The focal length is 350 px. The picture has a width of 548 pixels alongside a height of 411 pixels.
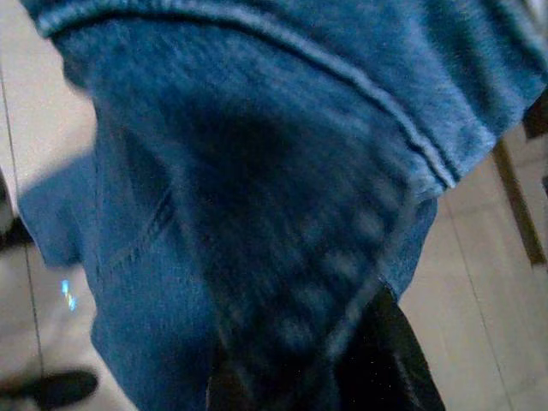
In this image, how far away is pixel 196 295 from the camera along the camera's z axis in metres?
0.090

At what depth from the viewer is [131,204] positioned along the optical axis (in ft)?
0.331

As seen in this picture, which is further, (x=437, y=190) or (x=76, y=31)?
(x=437, y=190)

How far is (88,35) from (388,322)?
0.244 ft

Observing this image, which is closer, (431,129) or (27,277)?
(431,129)

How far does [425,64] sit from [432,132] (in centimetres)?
1.4

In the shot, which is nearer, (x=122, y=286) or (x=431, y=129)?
(x=431, y=129)

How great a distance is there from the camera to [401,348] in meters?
0.060

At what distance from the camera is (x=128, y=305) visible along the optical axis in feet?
0.352

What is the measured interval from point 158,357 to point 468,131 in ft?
0.333

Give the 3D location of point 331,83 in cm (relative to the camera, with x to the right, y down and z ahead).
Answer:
(1.2, -2.3, 6.6)

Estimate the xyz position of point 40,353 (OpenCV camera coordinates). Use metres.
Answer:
(-0.389, 0.253, 0.585)

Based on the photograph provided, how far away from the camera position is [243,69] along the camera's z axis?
6.2cm

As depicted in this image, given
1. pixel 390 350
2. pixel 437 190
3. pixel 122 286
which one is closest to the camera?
pixel 390 350

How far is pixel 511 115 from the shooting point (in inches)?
3.07

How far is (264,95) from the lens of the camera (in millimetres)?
63

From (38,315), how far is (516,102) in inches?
28.50

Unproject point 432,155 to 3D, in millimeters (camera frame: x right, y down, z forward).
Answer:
(36, -11, 77)

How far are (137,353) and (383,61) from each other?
0.105 meters

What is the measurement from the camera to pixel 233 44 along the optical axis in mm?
62

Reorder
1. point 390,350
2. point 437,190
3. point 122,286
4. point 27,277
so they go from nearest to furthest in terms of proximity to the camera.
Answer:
point 390,350, point 437,190, point 122,286, point 27,277

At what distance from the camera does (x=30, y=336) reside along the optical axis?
1.927ft
